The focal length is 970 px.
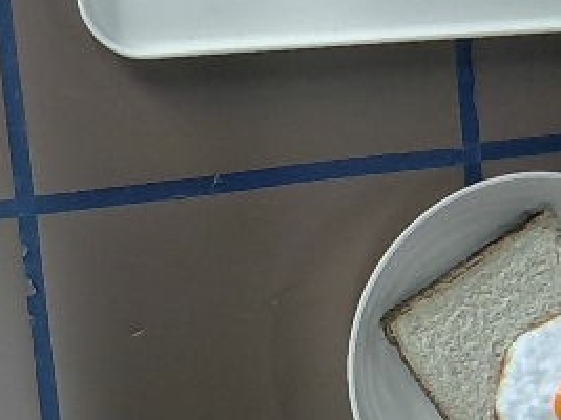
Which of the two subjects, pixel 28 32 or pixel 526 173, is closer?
pixel 28 32

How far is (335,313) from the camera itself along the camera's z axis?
53.6 cm

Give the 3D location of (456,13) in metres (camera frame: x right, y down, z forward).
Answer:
(0.092, -0.103, 0.544)

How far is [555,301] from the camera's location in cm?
54.3

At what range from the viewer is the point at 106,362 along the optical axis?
1.671 ft

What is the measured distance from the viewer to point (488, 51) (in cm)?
55.1

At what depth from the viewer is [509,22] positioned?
0.550 metres

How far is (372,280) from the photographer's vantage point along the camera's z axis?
0.509 metres

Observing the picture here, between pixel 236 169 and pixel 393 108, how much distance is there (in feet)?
0.298

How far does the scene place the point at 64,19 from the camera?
500mm

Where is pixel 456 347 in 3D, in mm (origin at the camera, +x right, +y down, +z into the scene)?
(92, 73, 530)

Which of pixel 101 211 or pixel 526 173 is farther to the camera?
pixel 526 173

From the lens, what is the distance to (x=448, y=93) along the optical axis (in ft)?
1.794

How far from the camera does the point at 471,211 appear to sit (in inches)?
20.95

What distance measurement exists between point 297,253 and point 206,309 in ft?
0.188

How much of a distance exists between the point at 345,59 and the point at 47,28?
0.158 metres

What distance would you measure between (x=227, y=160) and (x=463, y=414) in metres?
0.184

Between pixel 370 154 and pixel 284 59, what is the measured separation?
6.9cm

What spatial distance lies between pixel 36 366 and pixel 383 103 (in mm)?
232

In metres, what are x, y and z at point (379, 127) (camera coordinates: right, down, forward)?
(0.052, -0.044, 0.539)
